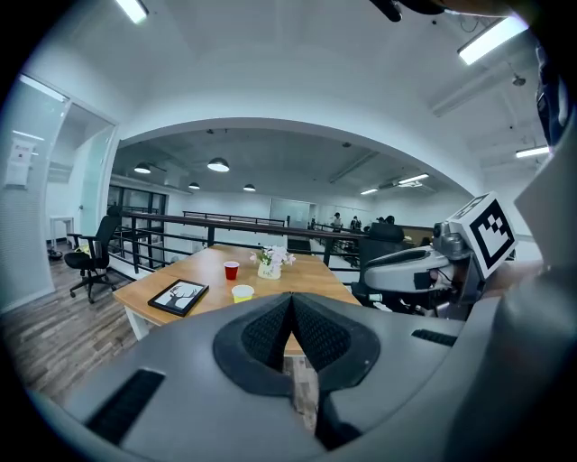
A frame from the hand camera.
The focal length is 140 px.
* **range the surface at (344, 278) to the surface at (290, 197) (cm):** 411
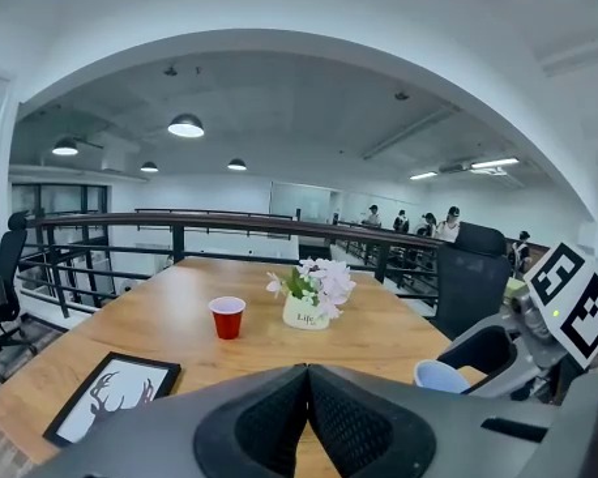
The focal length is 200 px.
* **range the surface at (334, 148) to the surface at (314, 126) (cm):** 106
